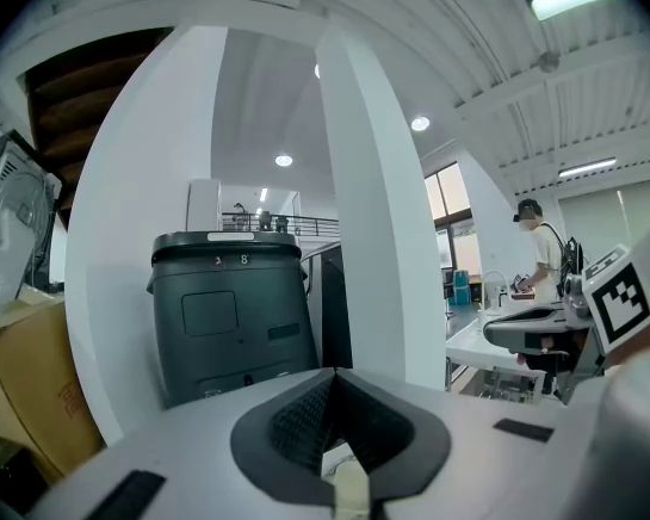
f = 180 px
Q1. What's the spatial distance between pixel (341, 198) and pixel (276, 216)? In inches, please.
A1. 223.4 inches

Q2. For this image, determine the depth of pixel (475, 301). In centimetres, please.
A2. 340.3 centimetres

